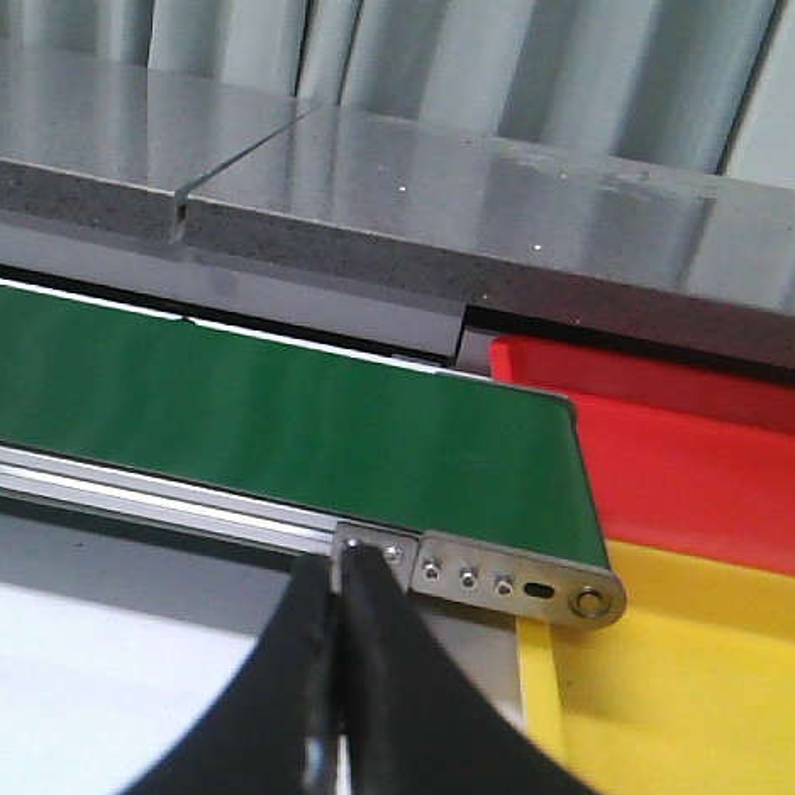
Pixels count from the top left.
(1) How far in front of the end effector tip, along its axis, is the yellow tray near (728, 695)? Reply in plain English.
Solution: About 200 mm, forward only.
(2) How far left or right of the fingertips is the yellow tray near (728, 695)? Reply in plain English.
Solution: For the yellow tray near (728, 695): 168 mm right.
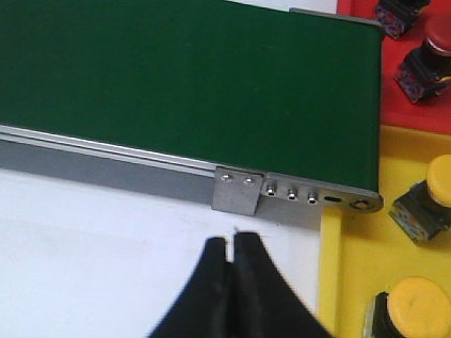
(3) How far in front of the end effector tip, along its axis, is the rounded button near (448, 30)? Reply in plain English.
Solution: About 322 mm, forward only.
(4) How far left or right of the fingertips is the rounded button near (448, 30)? Reply in plain English.
Solution: For the rounded button near (448, 30): 168 mm right.
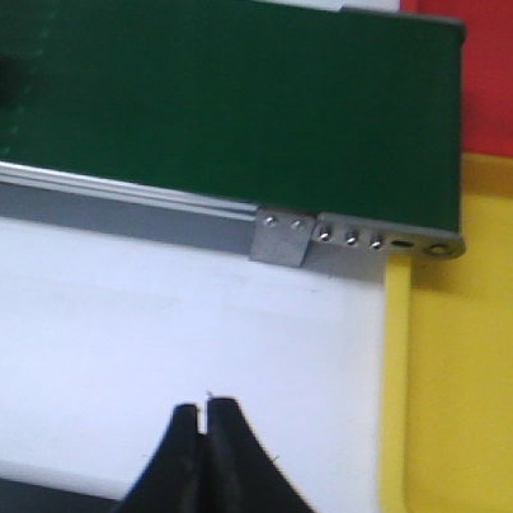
(5) How far in front of the end effector tip, along its axis, is the yellow tray near (497, 460)? Reply in plain English.
Solution: About 195 mm, forward only.
(6) How far left or right of the fingertips is the yellow tray near (497, 460)? Reply in plain English.
Solution: For the yellow tray near (497, 460): 159 mm right.
